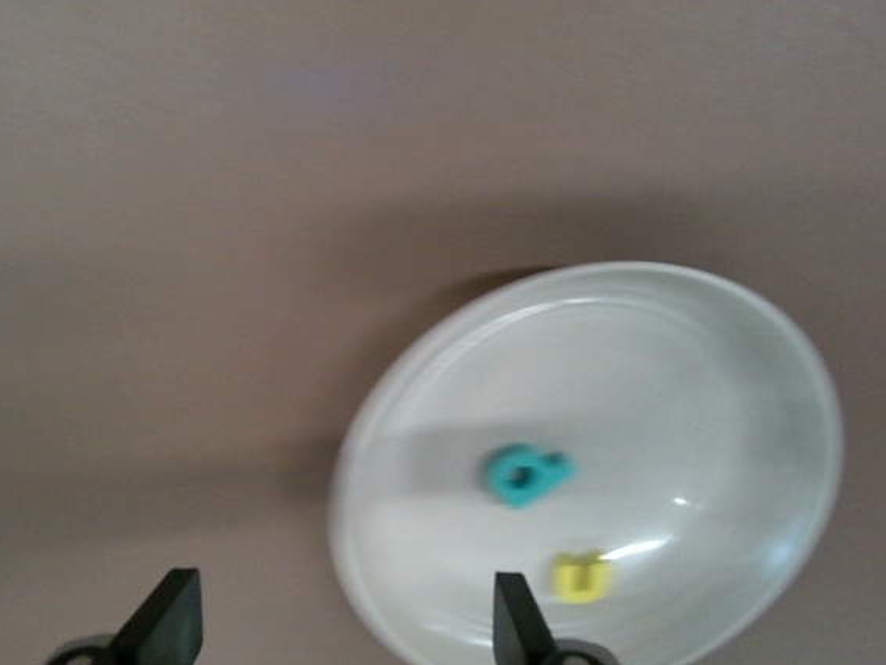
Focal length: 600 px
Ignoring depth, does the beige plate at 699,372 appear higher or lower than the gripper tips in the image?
Higher.
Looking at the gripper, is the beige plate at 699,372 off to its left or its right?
Right.
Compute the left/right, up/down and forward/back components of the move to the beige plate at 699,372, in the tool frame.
5.2 in to the right, 2.0 in up, 3.0 in forward.
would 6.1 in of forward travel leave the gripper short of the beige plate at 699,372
No.
